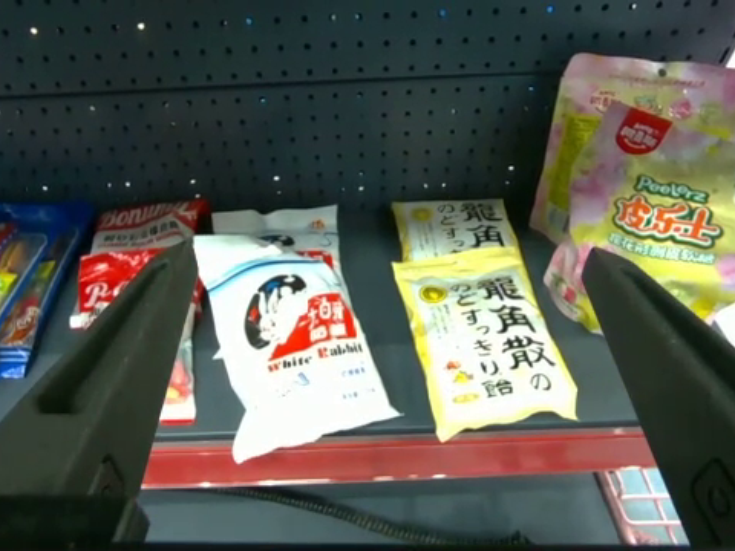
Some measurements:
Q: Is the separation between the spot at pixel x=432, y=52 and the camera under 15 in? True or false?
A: False.
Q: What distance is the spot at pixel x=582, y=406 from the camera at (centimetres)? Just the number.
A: 43.1
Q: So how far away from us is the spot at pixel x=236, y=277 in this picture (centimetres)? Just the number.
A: 43.3
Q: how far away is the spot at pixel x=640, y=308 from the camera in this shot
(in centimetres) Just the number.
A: 10.6
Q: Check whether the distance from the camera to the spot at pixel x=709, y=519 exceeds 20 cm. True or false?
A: False.
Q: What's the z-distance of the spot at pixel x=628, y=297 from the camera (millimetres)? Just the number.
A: 110
